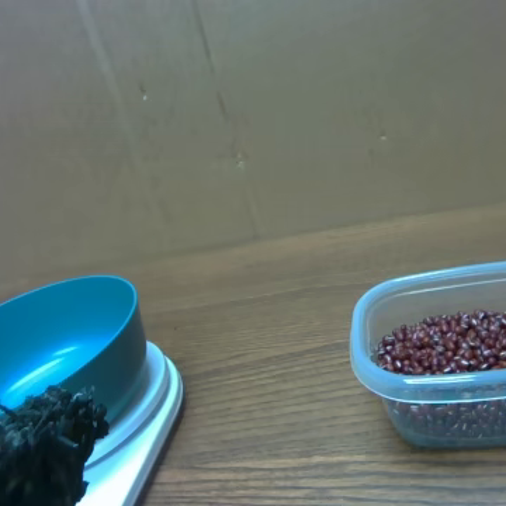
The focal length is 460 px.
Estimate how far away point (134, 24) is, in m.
0.545
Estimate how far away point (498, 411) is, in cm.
25.0
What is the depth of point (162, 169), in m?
0.619
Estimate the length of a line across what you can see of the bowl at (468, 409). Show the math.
True span ~ 12.2 cm
Opposite edges: (480, 264), (505, 445)
Span in the image = sqrt((505 - 480)**2 + (445 - 264)**2) = 183 px
